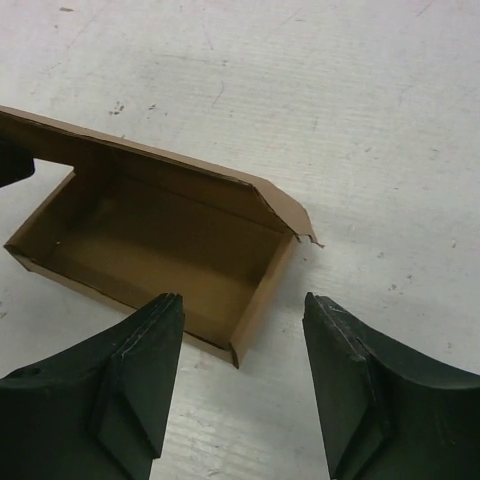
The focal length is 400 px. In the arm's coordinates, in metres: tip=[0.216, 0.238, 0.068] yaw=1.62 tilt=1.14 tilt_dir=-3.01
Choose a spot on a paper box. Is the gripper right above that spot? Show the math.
Paper box: pixel (158, 251)
Going straight down, the gripper lands at: (252, 299)
Gap right in the image ≈ -0.057 m
Gap up in the image ≈ 0.031 m
Image right, in the arm's axes = (cos(yaw), sin(yaw)) = (cos(1.62), sin(1.62)) = (-0.049, 0.999)
Image up, in the arm's axes = (-sin(yaw), cos(yaw)) = (-0.999, -0.049)
Move = gap right × image right + gap up × image up = -0.057 × (-0.049, 0.999) + 0.031 × (-0.999, -0.049) = (-0.028, -0.058) m
New position = tip + move = (0.216, 0.238) + (-0.028, -0.058) = (0.188, 0.180) m
Distance to move = √((-0.028)² + (-0.058)²) = 0.064 m
Lined up (within 0.02 m)? 0.064 ≥ 0.02, so no
